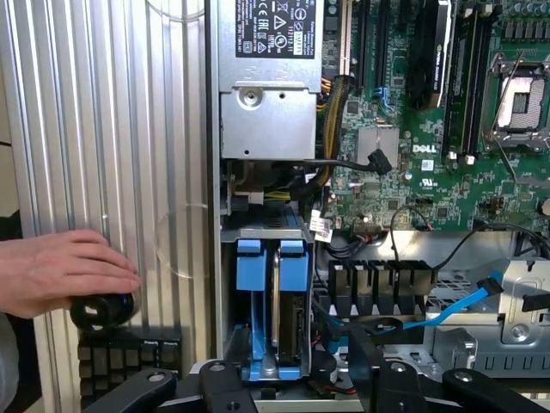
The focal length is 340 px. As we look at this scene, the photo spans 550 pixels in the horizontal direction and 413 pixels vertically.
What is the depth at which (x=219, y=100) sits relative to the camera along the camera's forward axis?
0.729ft

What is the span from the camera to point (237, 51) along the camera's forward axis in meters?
0.21

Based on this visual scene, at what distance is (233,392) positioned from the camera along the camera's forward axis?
87mm

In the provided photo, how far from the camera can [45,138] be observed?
1.295 feet

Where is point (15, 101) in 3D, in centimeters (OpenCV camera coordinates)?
(-29.8, -12.4, 38.4)

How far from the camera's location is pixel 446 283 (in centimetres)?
40.3

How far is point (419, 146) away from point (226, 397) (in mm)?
360

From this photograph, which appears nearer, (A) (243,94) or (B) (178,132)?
(A) (243,94)

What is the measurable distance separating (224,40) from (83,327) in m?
0.34

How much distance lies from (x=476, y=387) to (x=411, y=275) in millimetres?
251

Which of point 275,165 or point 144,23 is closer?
point 275,165

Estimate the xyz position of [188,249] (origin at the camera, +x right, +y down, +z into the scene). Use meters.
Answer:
(-0.106, 0.048, 0.417)

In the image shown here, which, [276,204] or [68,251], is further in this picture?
[68,251]

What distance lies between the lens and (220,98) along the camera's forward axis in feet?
0.73

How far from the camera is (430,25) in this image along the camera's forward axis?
300mm

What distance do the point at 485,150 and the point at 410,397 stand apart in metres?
0.38

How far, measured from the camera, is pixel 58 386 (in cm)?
44.5

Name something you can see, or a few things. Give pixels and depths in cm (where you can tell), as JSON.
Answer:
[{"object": "grey power-supply box", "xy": [267, 86], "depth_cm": 21.9}, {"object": "black knob", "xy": [104, 311], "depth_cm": 37.5}, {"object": "blue cable", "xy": [455, 305]}, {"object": "disk", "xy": [288, 321], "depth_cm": 26.7}]
